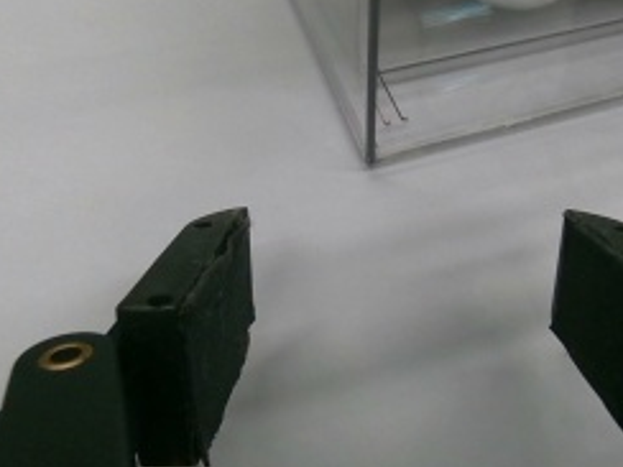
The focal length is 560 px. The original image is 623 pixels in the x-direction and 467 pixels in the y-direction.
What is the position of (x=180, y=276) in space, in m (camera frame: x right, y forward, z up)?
(-0.019, 0.081, -0.006)

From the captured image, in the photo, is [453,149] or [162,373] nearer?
[162,373]

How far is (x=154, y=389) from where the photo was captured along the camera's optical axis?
7.5 centimetres

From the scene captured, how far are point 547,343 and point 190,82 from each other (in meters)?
0.159

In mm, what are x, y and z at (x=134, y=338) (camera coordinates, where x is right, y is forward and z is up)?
(-23, 73, -13)

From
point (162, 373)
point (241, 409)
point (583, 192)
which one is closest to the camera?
point (162, 373)

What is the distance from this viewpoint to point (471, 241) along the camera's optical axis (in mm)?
177

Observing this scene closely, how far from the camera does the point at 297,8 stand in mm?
248

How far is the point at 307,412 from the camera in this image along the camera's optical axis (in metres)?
0.144

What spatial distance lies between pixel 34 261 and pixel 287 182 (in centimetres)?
8.1

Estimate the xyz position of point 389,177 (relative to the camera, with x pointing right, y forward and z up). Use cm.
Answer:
(2.8, 19.2, 2.0)

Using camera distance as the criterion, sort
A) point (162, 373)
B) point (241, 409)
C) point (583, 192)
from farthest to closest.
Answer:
point (583, 192)
point (241, 409)
point (162, 373)

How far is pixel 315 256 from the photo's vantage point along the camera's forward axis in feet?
0.566

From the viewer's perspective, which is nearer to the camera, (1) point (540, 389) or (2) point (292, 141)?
(1) point (540, 389)

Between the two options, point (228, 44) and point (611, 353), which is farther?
point (228, 44)

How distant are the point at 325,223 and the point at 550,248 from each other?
73 mm

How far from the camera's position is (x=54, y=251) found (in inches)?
6.85

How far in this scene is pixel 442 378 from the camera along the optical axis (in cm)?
15.0

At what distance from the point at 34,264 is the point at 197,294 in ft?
0.377

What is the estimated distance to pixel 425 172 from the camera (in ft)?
0.637

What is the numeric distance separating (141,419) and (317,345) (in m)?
0.082

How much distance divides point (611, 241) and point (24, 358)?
86mm

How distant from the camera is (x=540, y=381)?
148 mm
